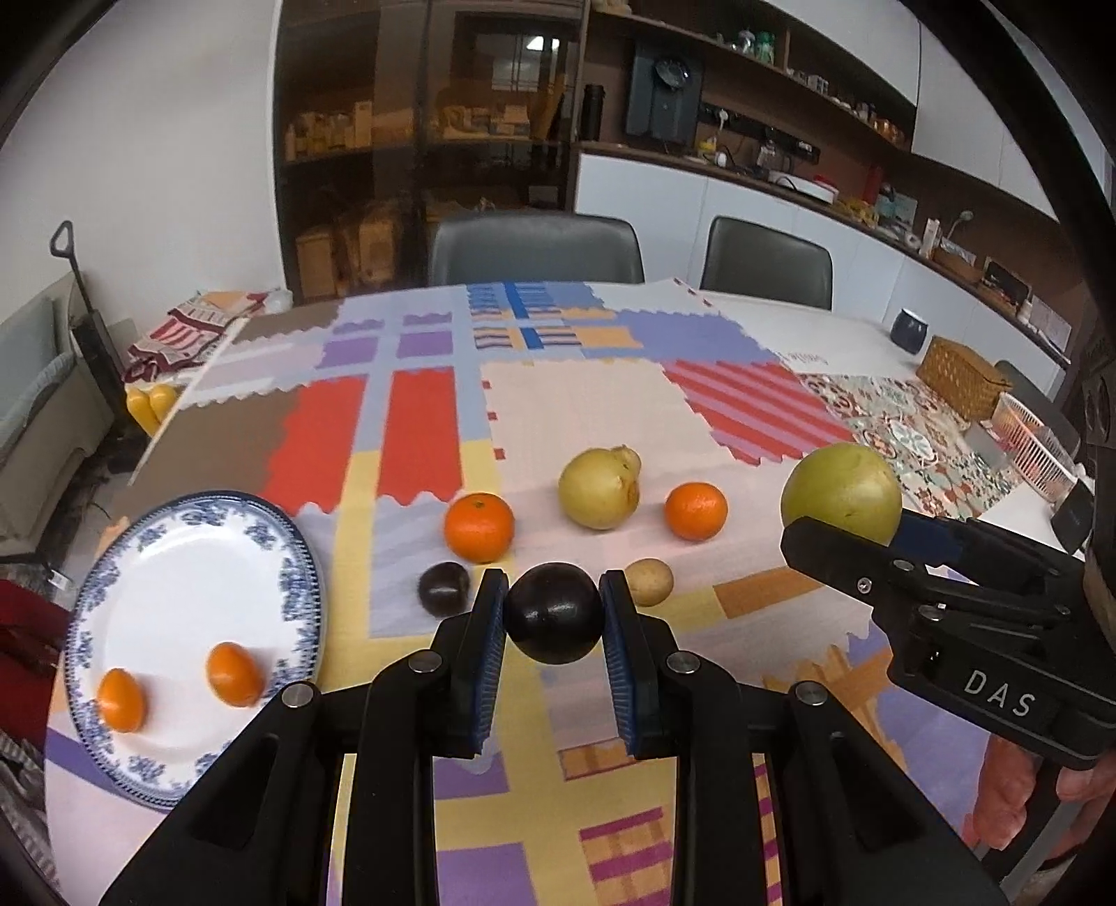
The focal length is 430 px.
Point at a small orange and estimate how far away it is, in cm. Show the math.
Location: (478, 527)
Edges: (443, 528), (514, 528)
Span in the image = 514 - 443 = 71 px
Real span: about 3.9 cm
Distance from the camera = focal length * real span / span in the image = 430 * 3.9 / 71 = 23.6 cm
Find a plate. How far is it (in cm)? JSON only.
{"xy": [215, 567], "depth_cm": 20.8}
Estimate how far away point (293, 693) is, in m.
0.062
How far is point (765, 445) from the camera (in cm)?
35.8
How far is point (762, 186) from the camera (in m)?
0.998
